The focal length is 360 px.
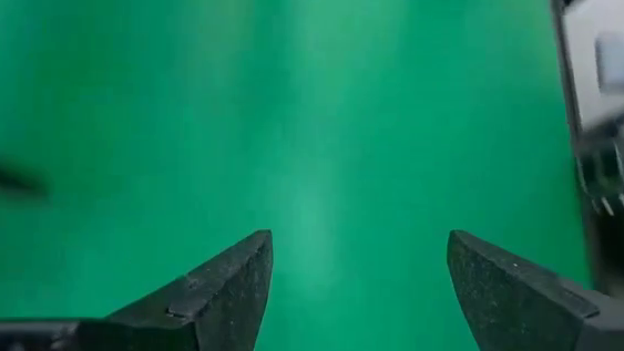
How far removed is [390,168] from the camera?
0.358m

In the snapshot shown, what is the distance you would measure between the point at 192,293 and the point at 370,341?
285 millimetres

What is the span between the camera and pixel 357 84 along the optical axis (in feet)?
1.238

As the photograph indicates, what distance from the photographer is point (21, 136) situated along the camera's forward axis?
313mm

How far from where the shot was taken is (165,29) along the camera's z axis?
0.359 metres

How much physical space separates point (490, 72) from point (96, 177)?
0.421 metres

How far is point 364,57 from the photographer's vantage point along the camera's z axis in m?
0.387

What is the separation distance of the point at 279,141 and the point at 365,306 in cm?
17.2

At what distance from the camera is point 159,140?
33.0 centimetres

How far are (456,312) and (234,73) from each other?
31.4 cm

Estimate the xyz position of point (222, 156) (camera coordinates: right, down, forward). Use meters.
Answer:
(-0.082, -0.017, 0.335)

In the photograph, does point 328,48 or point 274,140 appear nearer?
point 274,140

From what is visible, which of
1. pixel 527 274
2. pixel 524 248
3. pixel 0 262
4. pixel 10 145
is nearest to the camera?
pixel 527 274

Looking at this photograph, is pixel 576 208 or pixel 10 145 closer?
pixel 10 145

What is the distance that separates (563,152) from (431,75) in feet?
0.580

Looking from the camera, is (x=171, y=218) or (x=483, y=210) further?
(x=483, y=210)

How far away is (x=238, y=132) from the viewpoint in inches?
13.54

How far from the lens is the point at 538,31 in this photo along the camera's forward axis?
1.437ft

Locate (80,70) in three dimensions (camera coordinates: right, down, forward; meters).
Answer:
(-0.210, -0.096, 0.335)

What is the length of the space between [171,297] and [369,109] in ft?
1.084

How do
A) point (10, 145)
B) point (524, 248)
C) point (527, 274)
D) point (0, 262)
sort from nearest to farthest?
1. point (527, 274)
2. point (0, 262)
3. point (10, 145)
4. point (524, 248)

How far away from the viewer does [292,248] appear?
1.059 ft

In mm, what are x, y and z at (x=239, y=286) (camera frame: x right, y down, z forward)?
(-16, 24, 78)
